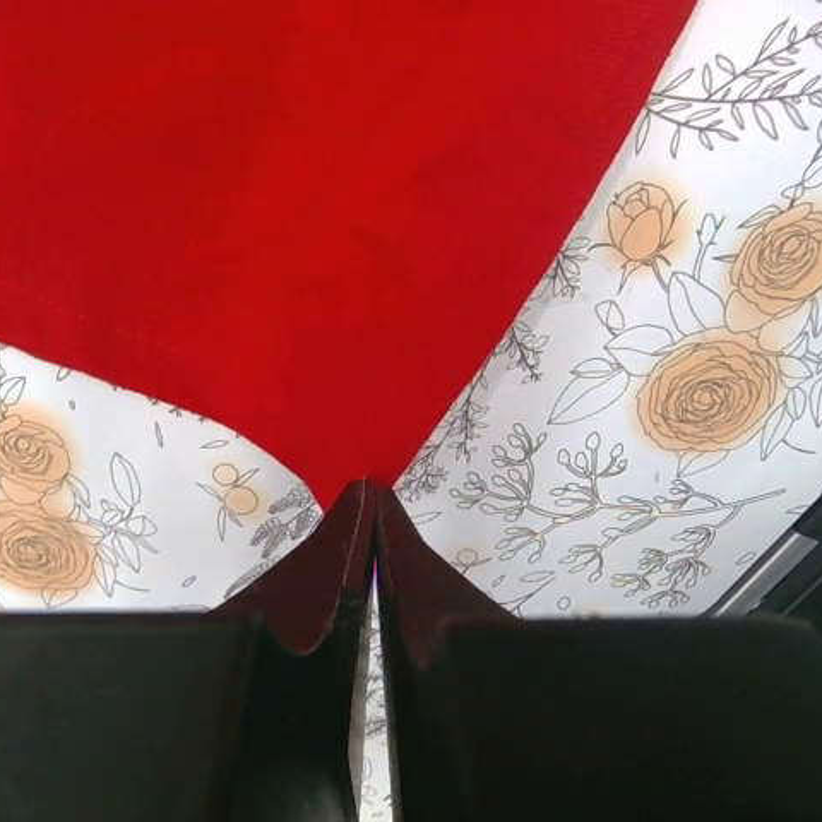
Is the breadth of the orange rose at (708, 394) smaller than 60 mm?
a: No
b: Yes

b

